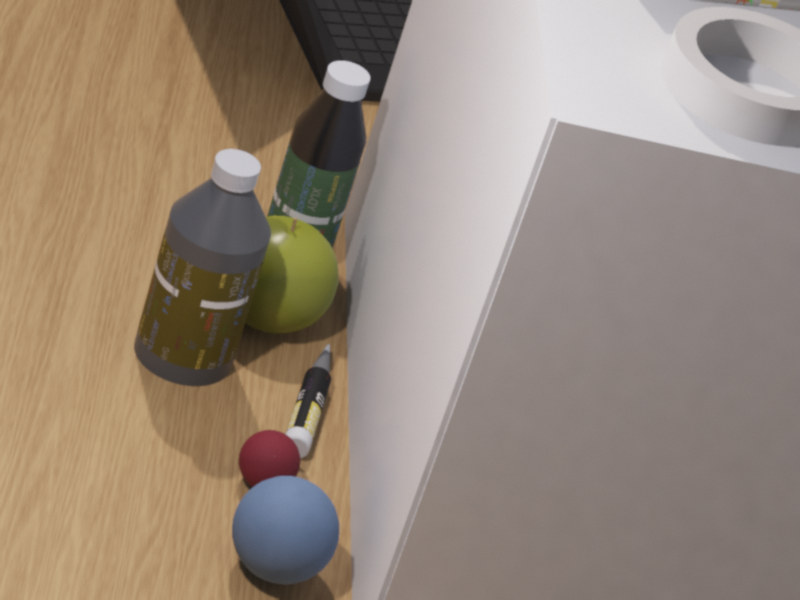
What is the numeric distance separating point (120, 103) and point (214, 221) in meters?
0.34

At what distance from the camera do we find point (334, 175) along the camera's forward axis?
6.641 feet

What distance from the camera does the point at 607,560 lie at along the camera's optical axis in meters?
1.72

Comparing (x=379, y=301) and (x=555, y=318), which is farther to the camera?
(x=379, y=301)

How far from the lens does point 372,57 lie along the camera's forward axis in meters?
2.33

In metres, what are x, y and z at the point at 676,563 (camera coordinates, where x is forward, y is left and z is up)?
(1.723, -0.163, -0.156)

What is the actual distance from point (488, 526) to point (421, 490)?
0.155ft

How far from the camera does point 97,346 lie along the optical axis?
1.95 meters

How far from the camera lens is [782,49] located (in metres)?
1.64

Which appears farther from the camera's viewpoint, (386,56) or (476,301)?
(386,56)

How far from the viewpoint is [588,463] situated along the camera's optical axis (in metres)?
1.68

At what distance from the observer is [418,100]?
1948 mm

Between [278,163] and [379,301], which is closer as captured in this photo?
[379,301]

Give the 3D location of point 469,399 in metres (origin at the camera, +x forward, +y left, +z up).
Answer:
(1.646, -0.039, -0.056)

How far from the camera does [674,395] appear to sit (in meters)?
1.65

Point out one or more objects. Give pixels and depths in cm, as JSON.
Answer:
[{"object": "marker", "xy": [310, 403], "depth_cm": 193.6}]

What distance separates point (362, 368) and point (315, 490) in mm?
177

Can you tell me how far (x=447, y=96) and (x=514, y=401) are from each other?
0.899ft
